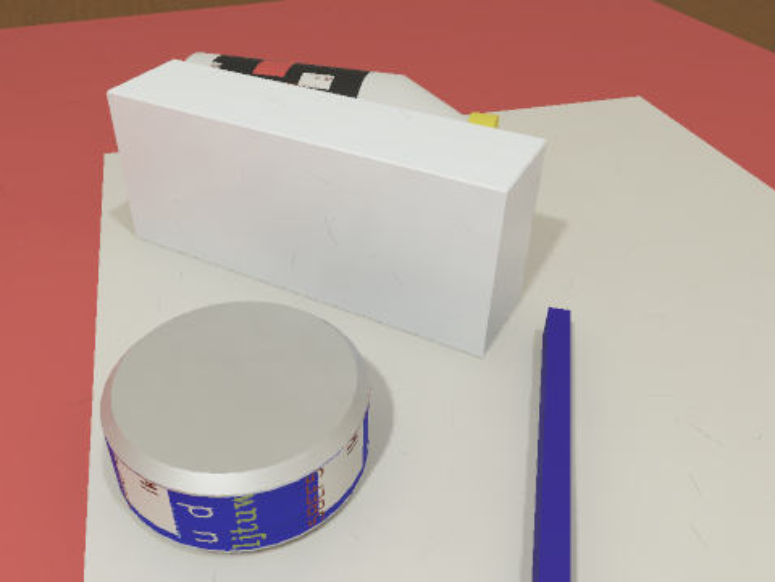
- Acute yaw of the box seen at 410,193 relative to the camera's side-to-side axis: 27°
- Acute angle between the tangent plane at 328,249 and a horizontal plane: 90°
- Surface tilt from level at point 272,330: 0°
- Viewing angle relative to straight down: 53°
